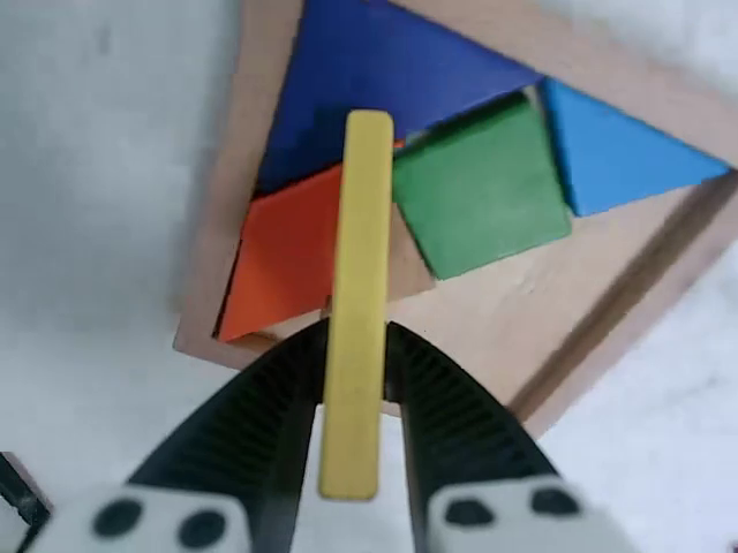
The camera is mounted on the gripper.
Along the viewing direction, how far away is the dark blue triangle seen at x=381, y=81?
4.2 inches
Along the viewing direction, how far away is the green square seen at x=479, y=196?
4.7 inches
Along the viewing direction, how far away is the light blue triangle seen at x=611, y=150?
4.5 inches
Along the viewing direction, how far away is the tray seen at x=542, y=311?
5.8 inches
Along the viewing direction, how far away is the spot at pixel x=559, y=227?
4.8 inches
Along the viewing direction, how far away is the spot at pixel x=287, y=260?
5.1 inches
